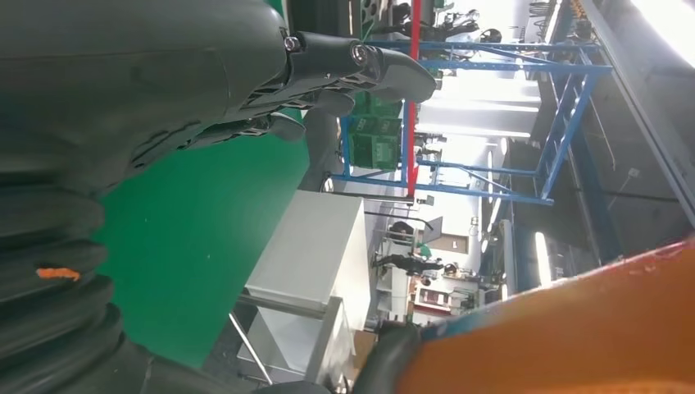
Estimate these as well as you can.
[request] Give an estimate of the distance between the spot at (338, 28) and the spot at (119, 292). (in cm)
[reply] Close to 64.0 cm.
[request] Compared to the spot at (119, 292), how much farther from the lens is the spot at (338, 28)? (in cm)
[reply] Roughly 34.3 cm.
